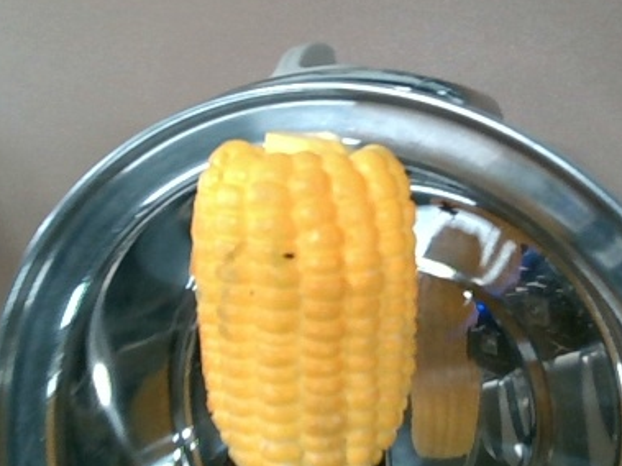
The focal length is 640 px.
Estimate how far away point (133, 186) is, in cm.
19.9
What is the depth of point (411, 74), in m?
0.301
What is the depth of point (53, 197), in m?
0.369
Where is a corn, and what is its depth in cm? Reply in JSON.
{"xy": [304, 222], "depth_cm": 11.8}
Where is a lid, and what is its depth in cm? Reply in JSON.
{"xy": [617, 443], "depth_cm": 19.4}
